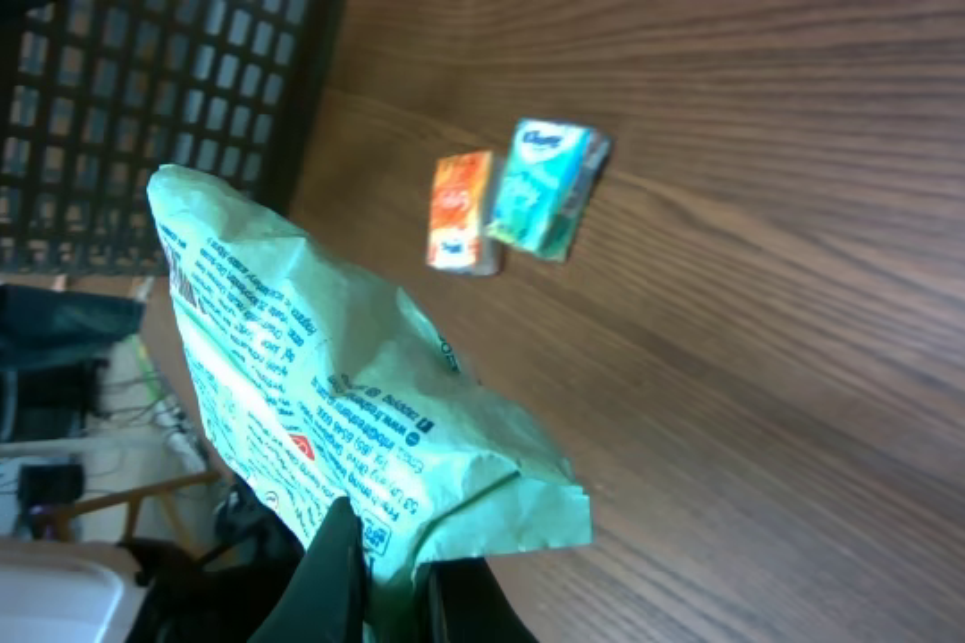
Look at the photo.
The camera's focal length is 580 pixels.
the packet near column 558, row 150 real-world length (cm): 7.2
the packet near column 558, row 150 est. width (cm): 5.1
